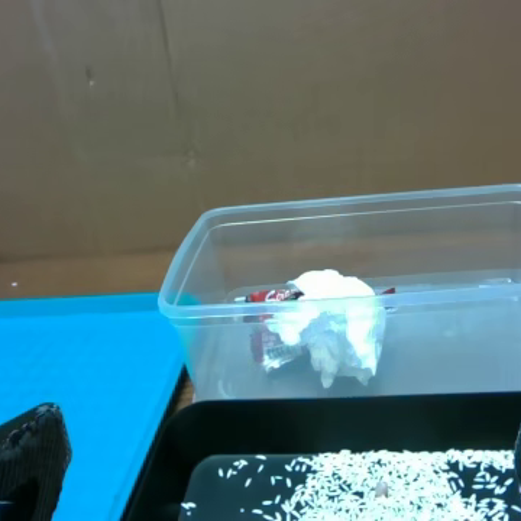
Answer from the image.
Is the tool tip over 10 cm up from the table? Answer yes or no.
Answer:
Yes.
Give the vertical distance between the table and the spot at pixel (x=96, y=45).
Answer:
Approx. 26.3 cm.
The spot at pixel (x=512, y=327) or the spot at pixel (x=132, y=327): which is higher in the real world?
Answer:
The spot at pixel (x=512, y=327).
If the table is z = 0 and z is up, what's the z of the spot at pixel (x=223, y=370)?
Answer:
Approx. 5.1 cm.
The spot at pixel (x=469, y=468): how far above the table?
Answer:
Approx. 0.0 cm.
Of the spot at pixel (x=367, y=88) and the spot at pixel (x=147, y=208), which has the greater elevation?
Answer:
The spot at pixel (x=367, y=88).
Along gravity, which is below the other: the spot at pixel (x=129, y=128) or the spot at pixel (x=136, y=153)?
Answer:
The spot at pixel (x=136, y=153).
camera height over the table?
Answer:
Approx. 25.3 cm.
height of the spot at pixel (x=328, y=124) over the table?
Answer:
Approx. 14.9 cm.
